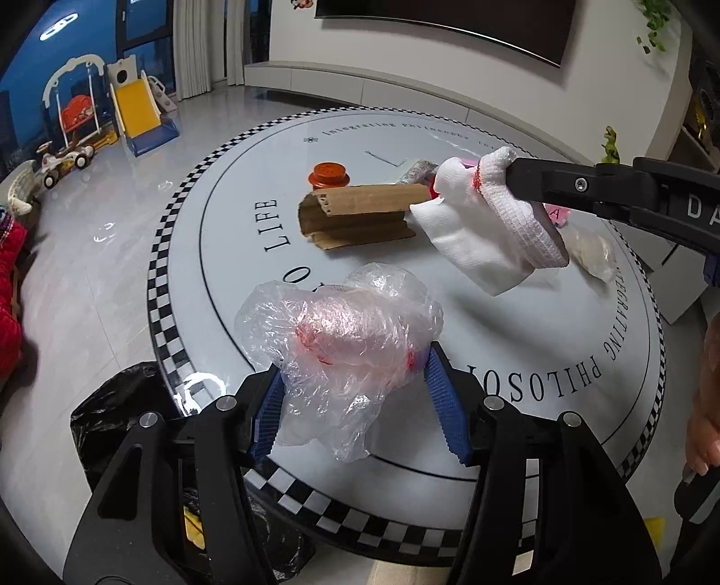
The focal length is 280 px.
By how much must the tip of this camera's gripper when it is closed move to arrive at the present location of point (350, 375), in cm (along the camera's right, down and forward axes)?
(-0.4, -0.4, -3.5)

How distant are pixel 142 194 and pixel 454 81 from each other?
1778 mm

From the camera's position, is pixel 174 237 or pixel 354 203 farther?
pixel 174 237

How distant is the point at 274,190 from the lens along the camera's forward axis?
0.966 feet

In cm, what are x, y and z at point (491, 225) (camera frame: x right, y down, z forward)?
(6.3, -3.0, 12.3)

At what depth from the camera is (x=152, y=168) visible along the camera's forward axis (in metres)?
1.11

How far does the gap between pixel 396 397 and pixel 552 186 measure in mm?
146

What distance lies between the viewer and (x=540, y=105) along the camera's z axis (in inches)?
40.41

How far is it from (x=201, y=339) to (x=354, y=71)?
1803 millimetres

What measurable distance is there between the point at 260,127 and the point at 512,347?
0.51 m

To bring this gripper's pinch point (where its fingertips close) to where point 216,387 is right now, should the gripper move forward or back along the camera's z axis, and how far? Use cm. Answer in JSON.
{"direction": "forward", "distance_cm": 2.3}

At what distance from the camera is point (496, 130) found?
106.5 cm

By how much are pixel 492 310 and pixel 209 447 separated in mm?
225

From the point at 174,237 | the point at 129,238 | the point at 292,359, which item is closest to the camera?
the point at 292,359

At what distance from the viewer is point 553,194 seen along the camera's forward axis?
88 millimetres

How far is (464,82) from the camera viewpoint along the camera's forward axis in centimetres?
120.2

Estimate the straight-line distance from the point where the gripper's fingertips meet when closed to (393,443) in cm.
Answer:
6.4

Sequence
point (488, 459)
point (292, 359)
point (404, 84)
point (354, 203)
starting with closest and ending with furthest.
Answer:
point (488, 459), point (292, 359), point (354, 203), point (404, 84)

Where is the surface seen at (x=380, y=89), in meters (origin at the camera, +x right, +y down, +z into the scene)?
(0.100, -1.109, 1.277)

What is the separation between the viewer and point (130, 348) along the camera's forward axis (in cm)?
53.6

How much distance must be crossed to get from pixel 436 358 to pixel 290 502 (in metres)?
0.12

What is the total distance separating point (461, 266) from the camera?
0.15 meters

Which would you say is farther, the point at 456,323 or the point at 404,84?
the point at 404,84

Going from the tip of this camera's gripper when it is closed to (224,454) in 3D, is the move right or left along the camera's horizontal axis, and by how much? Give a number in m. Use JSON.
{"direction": "left", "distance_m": 0.033}

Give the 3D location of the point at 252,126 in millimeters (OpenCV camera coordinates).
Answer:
(-716, -1053, 1499)

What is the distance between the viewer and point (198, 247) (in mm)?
226

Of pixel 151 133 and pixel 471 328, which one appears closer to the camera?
pixel 471 328
